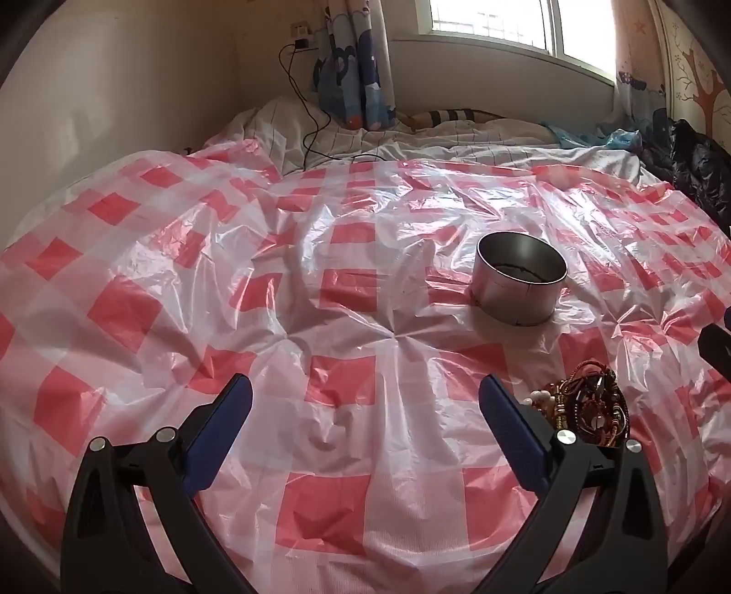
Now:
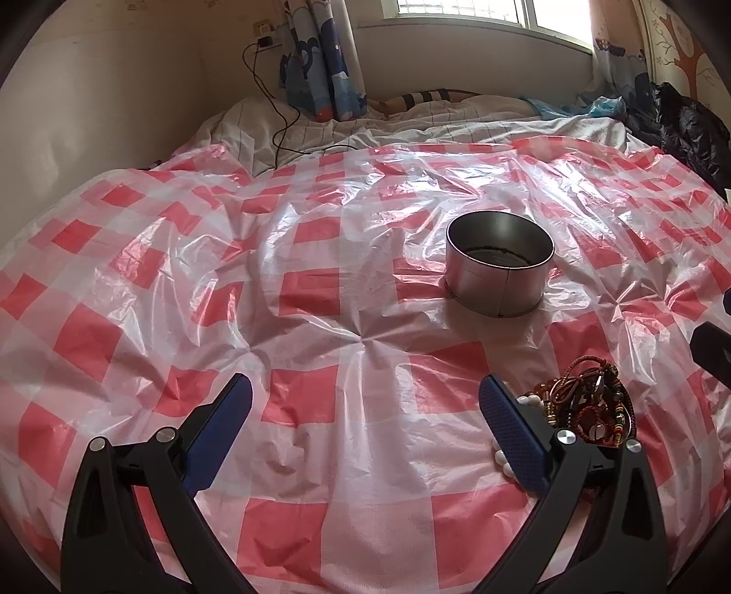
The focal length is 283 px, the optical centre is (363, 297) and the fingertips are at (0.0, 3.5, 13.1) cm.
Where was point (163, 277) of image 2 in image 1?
[204, 259]
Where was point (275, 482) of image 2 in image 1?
[315, 457]
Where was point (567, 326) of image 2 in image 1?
[574, 337]
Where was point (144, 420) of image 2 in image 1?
[176, 395]
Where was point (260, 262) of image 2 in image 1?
[299, 257]
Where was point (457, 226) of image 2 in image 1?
[485, 243]
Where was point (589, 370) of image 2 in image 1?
[592, 372]
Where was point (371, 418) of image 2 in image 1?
[407, 402]
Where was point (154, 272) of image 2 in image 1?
[195, 253]
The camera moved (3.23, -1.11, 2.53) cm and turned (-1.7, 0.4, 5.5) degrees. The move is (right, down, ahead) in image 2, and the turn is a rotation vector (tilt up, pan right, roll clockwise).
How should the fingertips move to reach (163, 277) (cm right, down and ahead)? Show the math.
Same point in image 1: (204, 259)
Lens distortion: too large to triangulate
Estimated depth ≈ 24.2 cm
Right of the camera ≈ -21.0 cm
Down from the camera ≈ -2.1 cm
Offset = (right, down, depth) - fingertips = (-21.0, -2.1, 24.2) - (0.0, 3.5, 13.1) = (-21.0, -5.6, 11.1) cm
Between the fingers? no
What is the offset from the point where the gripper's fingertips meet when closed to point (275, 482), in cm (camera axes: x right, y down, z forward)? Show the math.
Same point in image 1: (315, 457)
Lens distortion: too large to triangulate
Estimated depth ≈ 14.0 cm
Right of the camera ≈ -5.4 cm
Down from the camera ≈ 11.3 cm
Offset = (right, down, depth) - fingertips = (-5.4, 11.3, 14.0) - (0.0, 3.5, 13.1) = (-5.4, 7.8, 0.9) cm
Between the fingers? no
